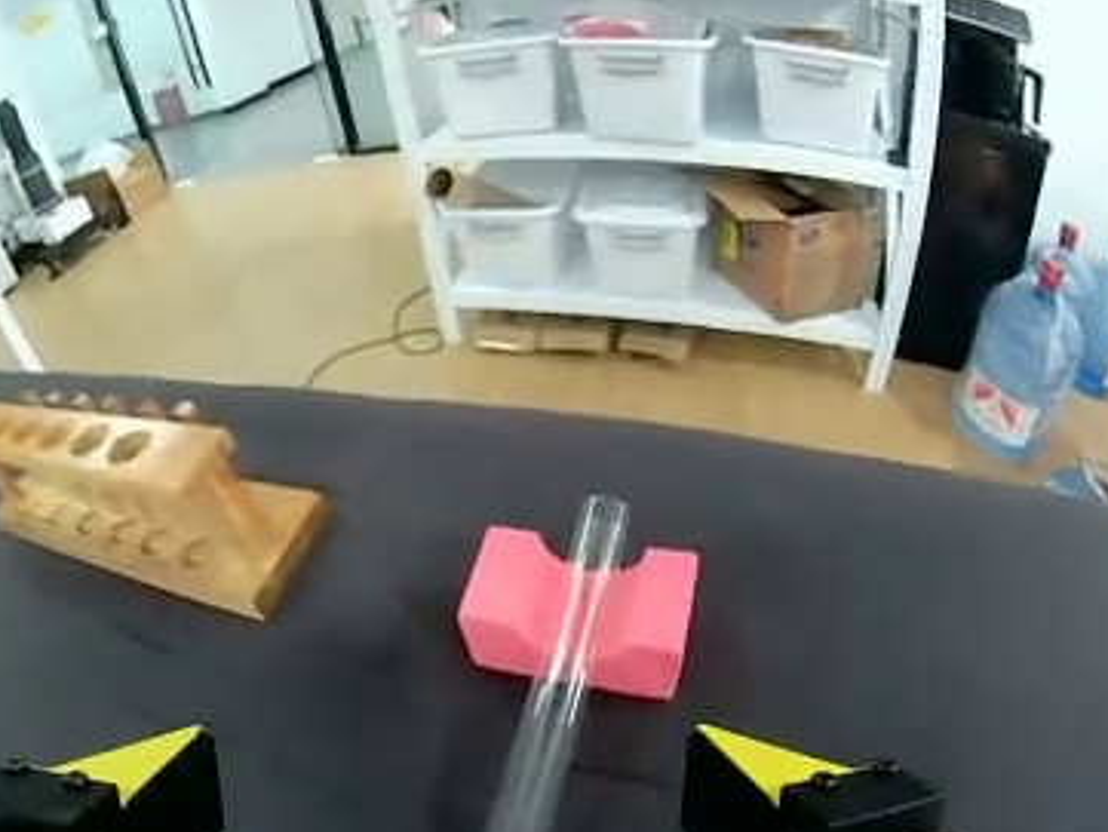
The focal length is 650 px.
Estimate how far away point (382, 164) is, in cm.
300.7
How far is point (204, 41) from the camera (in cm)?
316.5
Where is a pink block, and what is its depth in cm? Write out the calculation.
Location: (652, 618)
Edges: (464, 591), (688, 628)
Size in pixels = sqrt((688 - 464)^2 + (628 - 591)^2) = 227 px
Real size: about 7.9 cm
Distance = focal length * real size / size in pixels = 650 * 7.9 / 227 = 22.6 cm
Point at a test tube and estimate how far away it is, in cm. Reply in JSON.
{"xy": [523, 781], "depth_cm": 21.5}
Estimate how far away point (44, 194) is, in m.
2.937
